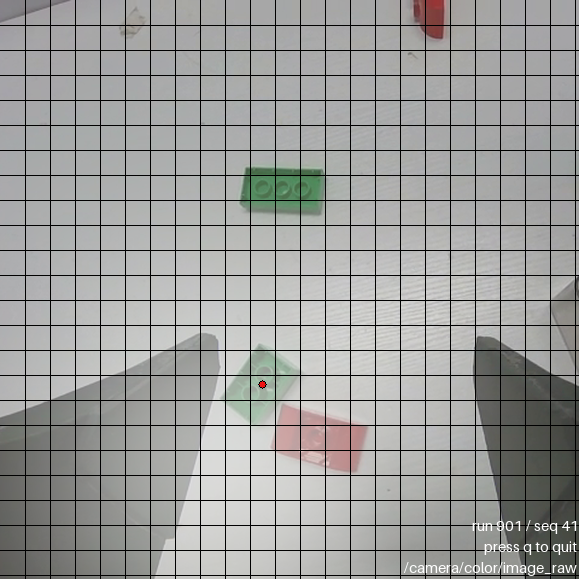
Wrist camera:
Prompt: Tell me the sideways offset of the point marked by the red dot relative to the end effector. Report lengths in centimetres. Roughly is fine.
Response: 6 cm to the left

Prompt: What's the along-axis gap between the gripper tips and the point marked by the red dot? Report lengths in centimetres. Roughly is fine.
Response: ~8 cm

